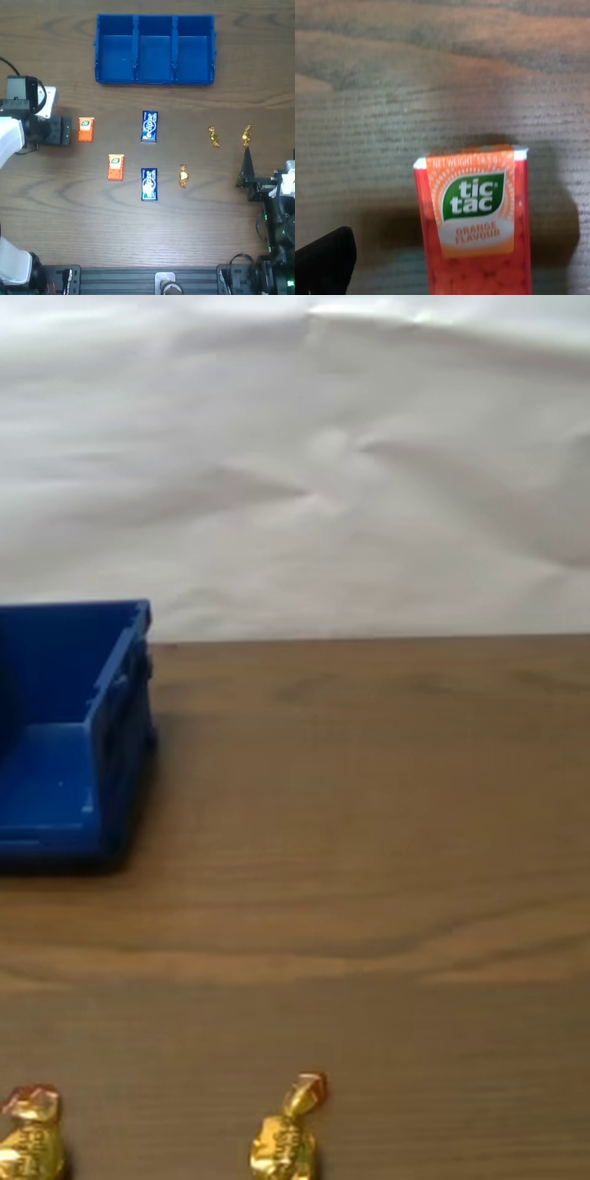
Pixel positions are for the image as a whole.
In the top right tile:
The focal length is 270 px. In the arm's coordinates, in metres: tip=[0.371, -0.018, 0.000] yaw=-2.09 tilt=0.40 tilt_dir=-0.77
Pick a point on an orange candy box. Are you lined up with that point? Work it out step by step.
Orange candy box: at (474, 221)
Going straight down, the gripper lands at: (468, 246)
Offset right in the image ≈ 0.002 m
Offset up in the image ≈ 0.011 m
Image right, in the arm's axes = (cos(yaw), sin(yaw)) = (cos(-2.09), sin(-2.09)) = (-0.496, -0.868)
Image up, in the arm's axes = (-sin(yaw), cos(yaw)) = (0.868, -0.496)
Move = offset right * image right + offset up * image up = 0.002 * (-0.496, -0.868) + 0.011 * (0.868, -0.496) = (0.009, -0.007) m
New position = tip + move = (0.371, -0.018) + (0.009, -0.007) = (0.380, -0.025) m
Distance to move = sqrt(0.009^2 + (-0.007)^2) = 0.011 m
Lined up (within 0.02 m)? 0.011 < 0.02, so yes
